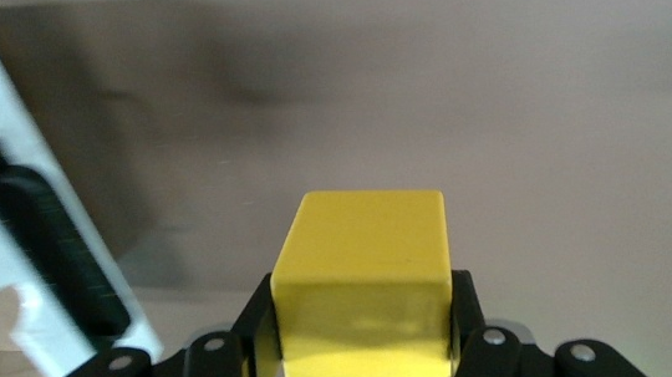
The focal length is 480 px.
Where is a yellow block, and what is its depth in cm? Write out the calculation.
Position in the image: (361, 296)
Edge pixels: (273, 298), (452, 298)
Apparent size = 452 - 273 = 179 px
Actual size ~ 5.1 cm
Depth = focal length * actual size / apparent size = 480 * 5.1 / 179 = 13.7 cm
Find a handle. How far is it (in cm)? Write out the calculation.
Position in the image: (46, 254)
Edge pixels: (34, 266), (78, 234)
Apparent size = sqrt((78 - 34)**2 + (266 - 234)**2) = 54 px
Actual size ~ 3.5 cm
Depth = focal length * actual size / apparent size = 480 * 3.5 / 54 = 31.1 cm
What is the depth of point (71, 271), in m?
0.333
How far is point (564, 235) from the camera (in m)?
0.458
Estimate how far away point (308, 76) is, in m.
0.407
